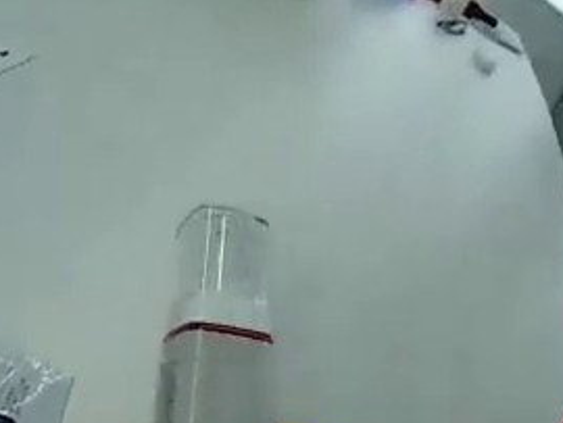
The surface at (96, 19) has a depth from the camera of 0.406 metres.
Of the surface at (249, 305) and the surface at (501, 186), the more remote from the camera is the surface at (501, 186).
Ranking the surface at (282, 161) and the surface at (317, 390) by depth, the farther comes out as the surface at (282, 161).
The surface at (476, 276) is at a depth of 0.337 metres.
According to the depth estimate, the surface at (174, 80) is 0.369 metres from the camera.
